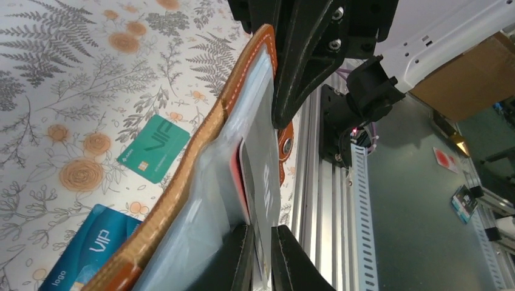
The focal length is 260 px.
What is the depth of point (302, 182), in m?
0.427
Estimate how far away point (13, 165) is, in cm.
25.4
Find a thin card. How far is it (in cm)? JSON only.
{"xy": [152, 151], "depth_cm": 33.0}
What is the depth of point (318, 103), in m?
0.546
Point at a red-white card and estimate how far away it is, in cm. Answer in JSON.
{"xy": [446, 160], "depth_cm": 70.8}
